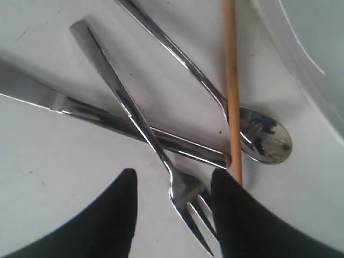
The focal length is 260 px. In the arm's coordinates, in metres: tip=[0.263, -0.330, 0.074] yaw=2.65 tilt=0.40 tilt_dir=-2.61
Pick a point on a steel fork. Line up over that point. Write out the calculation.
Steel fork: pixel (135, 115)
Going straight down, the gripper lands at: (158, 167)
Error right in the picture ≈ -0.015 m
Error up in the picture ≈ 0.032 m
Picture right, in the arm's axes = (cos(yaw), sin(yaw)) = (cos(2.65), sin(2.65)) = (-0.882, 0.472)
Picture up, in the arm's axes = (-sin(yaw), cos(yaw)) = (-0.472, -0.882)
Move = error right × picture right + error up × picture up = -0.015 × (-0.882, 0.472) + 0.032 × (-0.472, -0.882) = (-0.002, -0.035) m
Target = tip + move = (0.263, -0.330) + (-0.002, -0.035) = (0.261, -0.365) m
Distance to move = √((-0.002)² + (-0.035)²) = 0.035 m
Lined up before moving (within 0.02 m)? 0.035 ≥ 0.02, so no
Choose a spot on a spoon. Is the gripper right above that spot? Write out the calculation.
Spoon: pixel (266, 141)
Going straight down, the gripper lands at: (158, 167)
Error right in the picture ≈ 0.059 m
Error up in the picture ≈ 0.017 m
Picture right, in the arm's axes = (cos(yaw), sin(yaw)) = (cos(2.65), sin(2.65)) = (-0.882, 0.472)
Picture up, in the arm's axes = (-sin(yaw), cos(yaw)) = (-0.472, -0.882)
Move = error right × picture right + error up × picture up = 0.059 × (-0.882, 0.472) + 0.017 × (-0.472, -0.882) = (-0.060, 0.013) m
Target = tip + move = (0.263, -0.330) + (-0.060, 0.013) = (0.203, -0.317) m
Distance to move = √((-0.060)² + 0.013²) = 0.061 m
Lined up (within 0.02 m)? 0.061 ≥ 0.02, so no
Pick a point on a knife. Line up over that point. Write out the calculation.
Knife: pixel (32, 91)
Going straight down, the gripper lands at: (158, 167)
Error right in the picture ≈ -0.071 m
Error up in the picture ≈ 0.045 m
Picture right, in the arm's axes = (cos(yaw), sin(yaw)) = (cos(2.65), sin(2.65)) = (-0.882, 0.472)
Picture up, in the arm's axes = (-sin(yaw), cos(yaw)) = (-0.472, -0.882)
Move = error right × picture right + error up × picture up = -0.071 × (-0.882, 0.472) + 0.045 × (-0.472, -0.882) = (0.041, -0.073) m
Target = tip + move = (0.263, -0.330) + (0.041, -0.073) = (0.304, -0.403) m
Distance to move = √(0.041² + (-0.073)²) = 0.084 m
Lined up before moving (within 0.02 m)? 0.084 ≥ 0.02, so no
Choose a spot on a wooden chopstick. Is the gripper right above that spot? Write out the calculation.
Wooden chopstick: pixel (231, 81)
Going straight down, the gripper lands at: (158, 167)
Error right in the picture ≈ 0.043 m
Error up in the picture ≈ 0.053 m
Picture right, in the arm's axes = (cos(yaw), sin(yaw)) = (cos(2.65), sin(2.65)) = (-0.882, 0.472)
Picture up, in the arm's axes = (-sin(yaw), cos(yaw)) = (-0.472, -0.882)
Move = error right × picture right + error up × picture up = 0.043 × (-0.882, 0.472) + 0.053 × (-0.472, -0.882) = (-0.063, -0.026) m
Target = tip + move = (0.263, -0.330) + (-0.063, -0.026) = (0.200, -0.356) m
Distance to move = √((-0.063)² + (-0.026)²) = 0.068 m
Lined up (within 0.02 m)? 0.068 ≥ 0.02, so no
